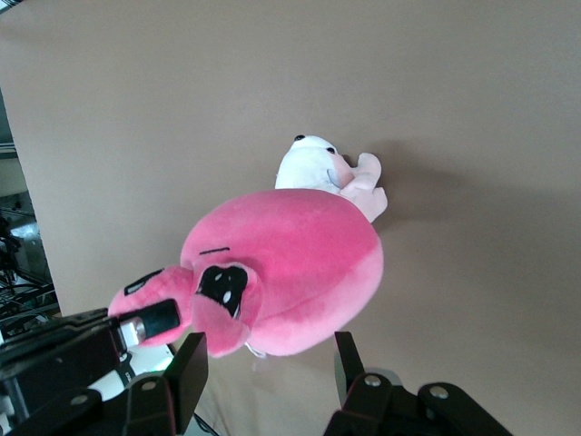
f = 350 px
i need the depth for point (453, 64)
Answer in cm. Format: JSON
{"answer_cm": 44.5}

Pick the farther one: point (482, 206) or point (26, 351). Format: JSON
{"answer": "point (482, 206)"}

Can you measure point (365, 61) to point (453, 64) in cm? Format: JSON
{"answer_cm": 12.1}

Give the depth of point (533, 287) relative to the camera. Answer in cm. Format: JSON
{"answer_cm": 45.9}

